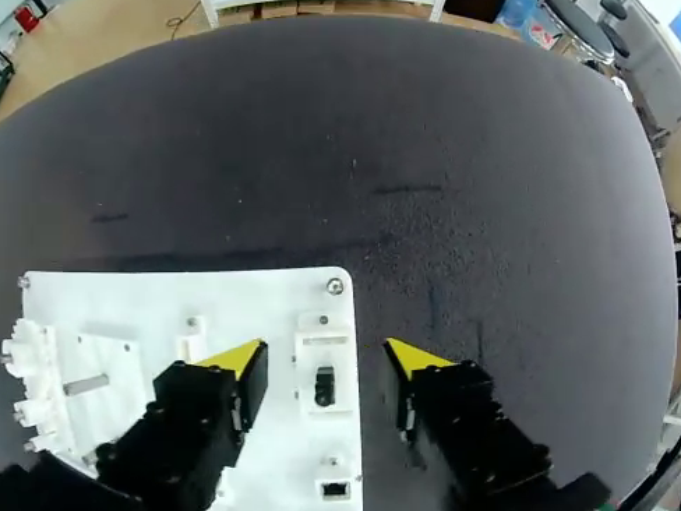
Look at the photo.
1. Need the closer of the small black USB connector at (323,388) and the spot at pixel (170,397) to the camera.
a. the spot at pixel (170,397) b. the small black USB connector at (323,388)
a
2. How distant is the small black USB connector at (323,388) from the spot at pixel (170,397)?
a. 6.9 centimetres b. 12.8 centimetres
a
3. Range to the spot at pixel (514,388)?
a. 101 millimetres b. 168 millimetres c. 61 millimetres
b
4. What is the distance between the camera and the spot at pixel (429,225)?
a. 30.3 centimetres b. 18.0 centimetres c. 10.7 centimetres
b
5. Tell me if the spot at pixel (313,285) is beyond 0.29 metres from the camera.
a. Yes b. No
b
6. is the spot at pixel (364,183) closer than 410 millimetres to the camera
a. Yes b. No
a
